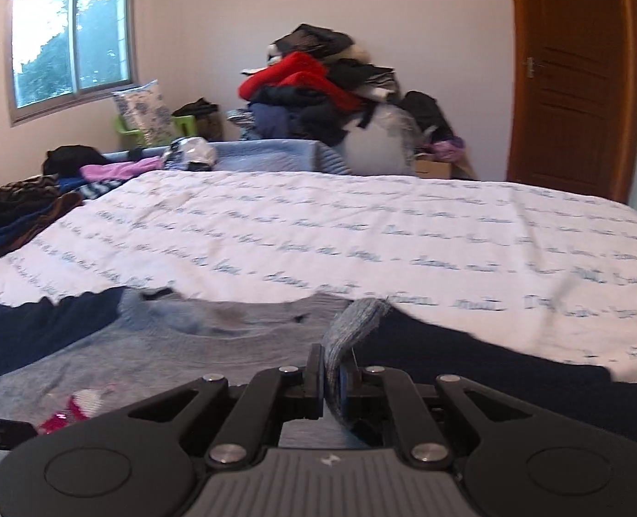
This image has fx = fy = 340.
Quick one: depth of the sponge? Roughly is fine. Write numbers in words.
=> not visible
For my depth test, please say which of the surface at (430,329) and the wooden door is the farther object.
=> the wooden door
